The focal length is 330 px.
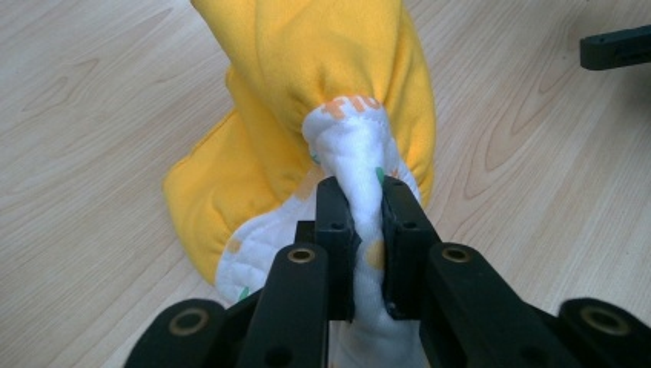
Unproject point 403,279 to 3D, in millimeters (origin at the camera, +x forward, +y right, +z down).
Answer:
(81, 19, 23)

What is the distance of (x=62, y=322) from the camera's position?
18.3 centimetres

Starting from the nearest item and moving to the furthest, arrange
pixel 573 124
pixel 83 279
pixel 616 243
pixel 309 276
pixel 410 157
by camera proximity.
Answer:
1. pixel 309 276
2. pixel 410 157
3. pixel 83 279
4. pixel 616 243
5. pixel 573 124

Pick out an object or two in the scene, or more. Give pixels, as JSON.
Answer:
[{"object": "yellow cloth", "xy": [338, 85]}]

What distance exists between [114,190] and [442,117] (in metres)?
0.232

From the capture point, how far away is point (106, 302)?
0.188m

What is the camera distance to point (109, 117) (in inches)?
9.11

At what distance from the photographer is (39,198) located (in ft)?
0.682

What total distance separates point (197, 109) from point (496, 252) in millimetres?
225

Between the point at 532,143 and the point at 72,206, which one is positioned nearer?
the point at 72,206

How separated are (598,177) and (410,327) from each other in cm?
23.4

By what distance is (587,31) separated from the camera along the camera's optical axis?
289 millimetres

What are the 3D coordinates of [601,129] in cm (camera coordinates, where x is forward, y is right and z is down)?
(25.1, 21.0, -4.2)

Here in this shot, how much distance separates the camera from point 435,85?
258mm

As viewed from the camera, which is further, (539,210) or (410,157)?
(539,210)

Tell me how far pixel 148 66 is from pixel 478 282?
270 mm

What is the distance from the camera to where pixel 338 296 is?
0.082 meters

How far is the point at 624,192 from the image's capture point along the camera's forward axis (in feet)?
0.763
